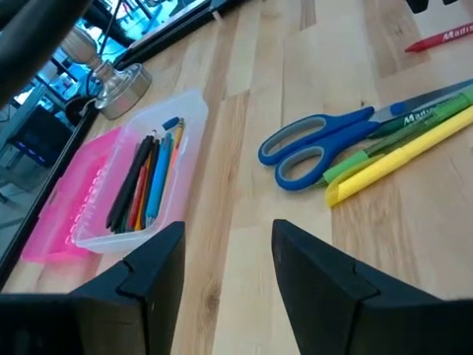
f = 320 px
Q: If this image were split down the middle into two tiles, which tile would lack the yellow pencil at (340, 191), left or right?
A: left
Q: When swapping the green pen at (447, 108) and the yellow pencil at (340, 191), which object travels toward the left of the frame: the yellow pencil at (340, 191) or the green pen at (447, 108)?
A: the green pen
Q: Pulling the red crayon at (445, 38) to centre it in the picture: is the trailing edge its left or right side?
A: right
Q: After rotating the image 180 degrees, would the red crayon at (445, 38) be shown lower than the yellow pencil at (340, 191)?
A: yes
